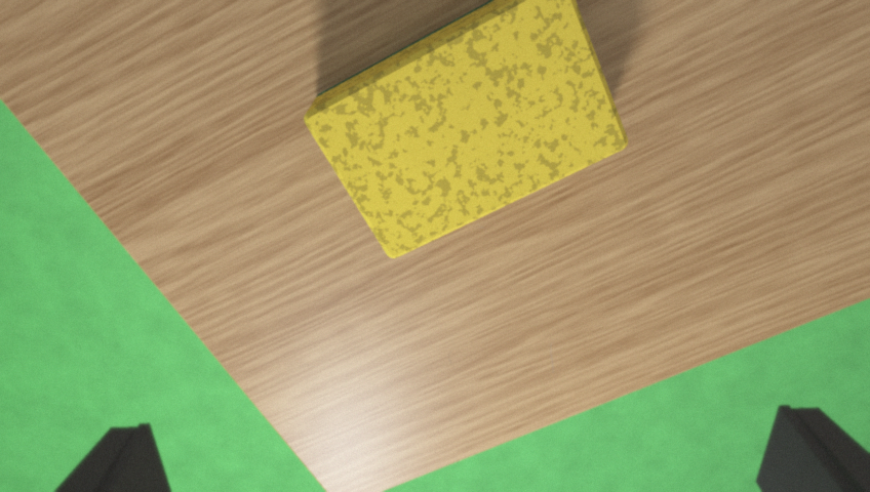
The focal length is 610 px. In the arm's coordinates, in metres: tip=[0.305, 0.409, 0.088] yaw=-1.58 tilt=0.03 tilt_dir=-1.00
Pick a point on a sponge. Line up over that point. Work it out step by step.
Sponge: pixel (468, 120)
Spot straight below the gripper: (429, 136)
Offset right in the picture ≈ 0.016 m
Offset up in the picture ≈ 0.006 m
Picture right, in the arm's axes = (cos(yaw), sin(yaw)) = (cos(-1.58), sin(-1.58)) = (-0.009, -1.000)
Picture up, in the arm's axes = (-sin(yaw), cos(yaw)) = (1.000, -0.009)
Move = offset right × picture right + offset up × picture up = 0.016 × (-0.009, -1.000) + 0.006 × (1.000, -0.009) = (0.006, -0.016) m
Target = tip + move = (0.305, 0.409) + (0.006, -0.016) = (0.311, 0.393) m
Distance to move = √(0.006² + (-0.016)²) = 0.017 m
Lined up before moving (within 0.02 m)? 0.017 < 0.02, so yes
